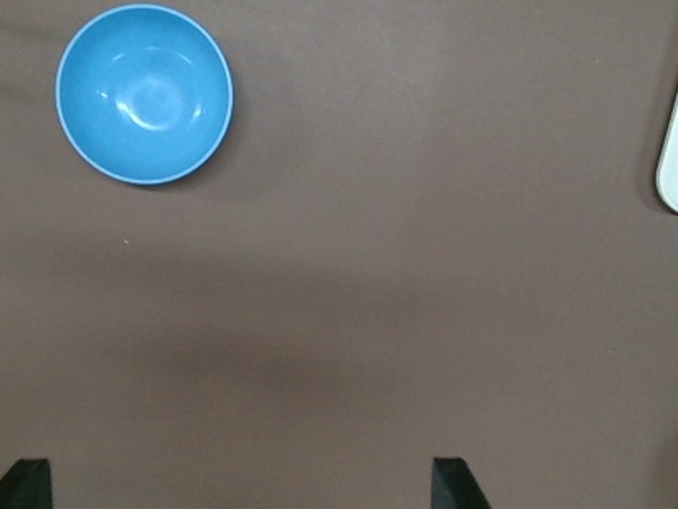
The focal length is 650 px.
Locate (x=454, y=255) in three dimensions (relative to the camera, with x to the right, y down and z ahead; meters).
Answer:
(0.099, 0.000, 0.569)

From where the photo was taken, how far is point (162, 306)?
55.3 cm

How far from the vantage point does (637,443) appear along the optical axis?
0.616m

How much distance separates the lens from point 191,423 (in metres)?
0.573

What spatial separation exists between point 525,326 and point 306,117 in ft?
0.874

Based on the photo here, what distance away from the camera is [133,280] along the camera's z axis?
54.6 cm

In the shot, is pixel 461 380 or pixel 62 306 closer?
pixel 62 306

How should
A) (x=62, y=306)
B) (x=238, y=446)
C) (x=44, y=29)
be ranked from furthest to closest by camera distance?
(x=238, y=446), (x=62, y=306), (x=44, y=29)

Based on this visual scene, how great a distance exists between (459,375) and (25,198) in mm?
408

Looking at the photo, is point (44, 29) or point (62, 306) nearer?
point (44, 29)

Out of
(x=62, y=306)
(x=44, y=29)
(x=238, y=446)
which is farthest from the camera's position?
(x=238, y=446)

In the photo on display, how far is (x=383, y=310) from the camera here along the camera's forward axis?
0.572 meters

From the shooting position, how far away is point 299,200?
1.799 feet

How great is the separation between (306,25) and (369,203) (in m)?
0.157

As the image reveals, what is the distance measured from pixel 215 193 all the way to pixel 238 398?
0.601 feet

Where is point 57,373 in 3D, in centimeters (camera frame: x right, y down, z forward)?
(-25.0, 10.6, 55.5)

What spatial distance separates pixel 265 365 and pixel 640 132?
380 mm

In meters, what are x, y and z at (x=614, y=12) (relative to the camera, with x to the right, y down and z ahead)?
(0.228, -0.202, 0.546)

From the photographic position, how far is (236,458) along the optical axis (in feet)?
1.914

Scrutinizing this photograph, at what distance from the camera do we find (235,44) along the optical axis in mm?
521

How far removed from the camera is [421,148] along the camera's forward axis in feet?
1.806

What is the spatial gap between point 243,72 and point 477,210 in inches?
9.10

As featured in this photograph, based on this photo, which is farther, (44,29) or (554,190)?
(554,190)
